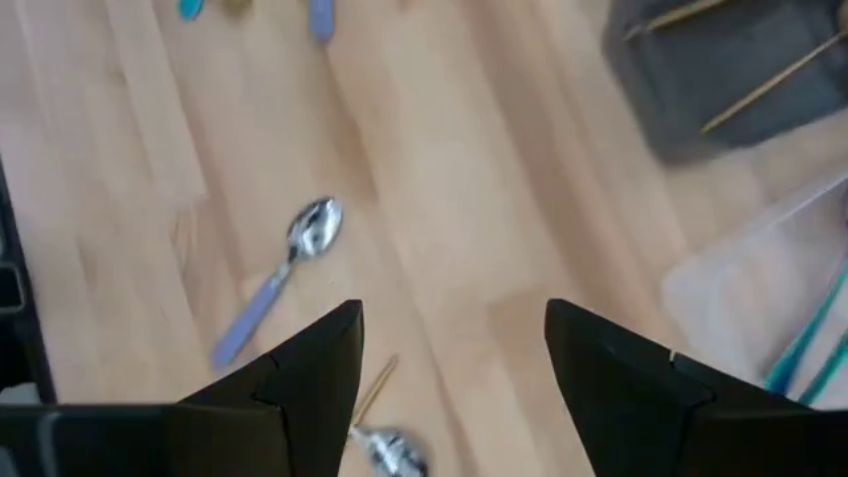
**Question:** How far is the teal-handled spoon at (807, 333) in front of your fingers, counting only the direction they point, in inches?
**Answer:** 5.9 inches

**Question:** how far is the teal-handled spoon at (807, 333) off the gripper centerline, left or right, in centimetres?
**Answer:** 25.1 centimetres right

